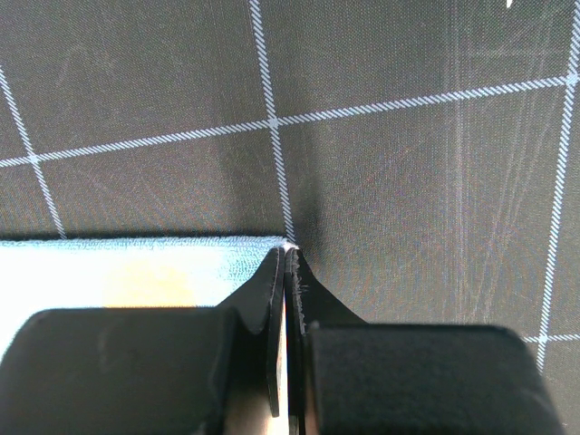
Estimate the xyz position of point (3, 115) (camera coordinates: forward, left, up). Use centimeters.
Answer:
(14.4, 11.8, 4.2)

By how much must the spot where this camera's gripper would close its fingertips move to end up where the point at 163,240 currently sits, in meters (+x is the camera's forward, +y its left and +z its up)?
(0.007, 0.054, 0.008)

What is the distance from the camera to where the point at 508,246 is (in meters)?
0.143

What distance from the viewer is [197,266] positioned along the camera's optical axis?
0.157 metres

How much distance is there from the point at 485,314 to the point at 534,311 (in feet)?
0.066

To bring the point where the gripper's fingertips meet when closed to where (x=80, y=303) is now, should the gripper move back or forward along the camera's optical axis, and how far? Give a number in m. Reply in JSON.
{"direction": "forward", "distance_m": 0.021}

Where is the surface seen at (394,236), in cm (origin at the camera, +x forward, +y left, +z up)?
(14.6, -4.2, -0.8)

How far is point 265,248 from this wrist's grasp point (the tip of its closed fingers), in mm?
10

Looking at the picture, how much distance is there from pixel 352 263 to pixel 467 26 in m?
0.096

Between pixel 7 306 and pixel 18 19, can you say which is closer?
pixel 18 19

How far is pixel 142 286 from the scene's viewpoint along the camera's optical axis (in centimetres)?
16.3

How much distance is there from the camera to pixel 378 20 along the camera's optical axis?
12.0 cm

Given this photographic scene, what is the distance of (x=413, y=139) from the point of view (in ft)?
0.434

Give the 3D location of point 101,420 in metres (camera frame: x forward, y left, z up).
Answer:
(0.028, 0.015, -0.016)

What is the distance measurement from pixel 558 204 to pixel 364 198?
0.074 m

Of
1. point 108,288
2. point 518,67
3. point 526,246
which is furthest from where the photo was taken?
point 108,288

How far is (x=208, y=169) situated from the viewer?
144 millimetres

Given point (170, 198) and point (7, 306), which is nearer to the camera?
point (170, 198)

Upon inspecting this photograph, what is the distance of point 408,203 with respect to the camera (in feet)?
0.462

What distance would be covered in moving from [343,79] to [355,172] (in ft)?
0.114

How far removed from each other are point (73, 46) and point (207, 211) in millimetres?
79

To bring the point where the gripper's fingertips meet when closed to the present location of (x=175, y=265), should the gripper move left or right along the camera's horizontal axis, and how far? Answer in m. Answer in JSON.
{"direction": "left", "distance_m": 0.049}

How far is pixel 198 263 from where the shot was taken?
0.511 ft

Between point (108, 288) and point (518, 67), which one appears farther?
point (108, 288)

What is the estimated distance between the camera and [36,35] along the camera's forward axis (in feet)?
0.434

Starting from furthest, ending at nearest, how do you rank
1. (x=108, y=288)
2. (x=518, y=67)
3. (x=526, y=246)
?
(x=108, y=288) > (x=526, y=246) > (x=518, y=67)

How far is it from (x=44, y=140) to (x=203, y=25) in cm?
8.2
